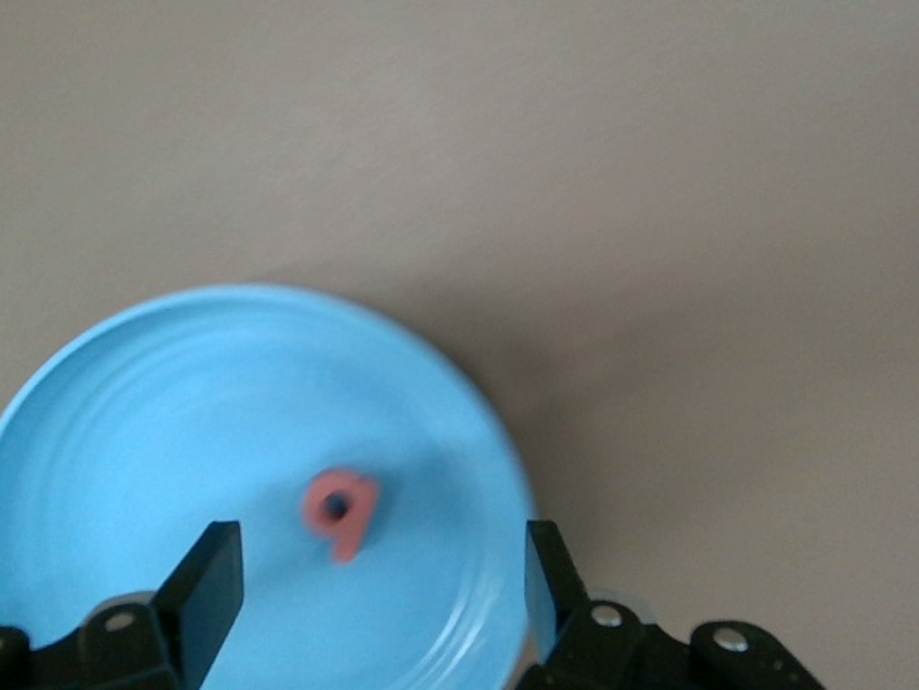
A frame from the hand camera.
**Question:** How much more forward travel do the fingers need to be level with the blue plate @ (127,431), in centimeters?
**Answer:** That'd be 6.6 centimeters.

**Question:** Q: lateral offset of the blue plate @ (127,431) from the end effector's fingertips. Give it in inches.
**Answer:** Approximately 3.8 inches left.

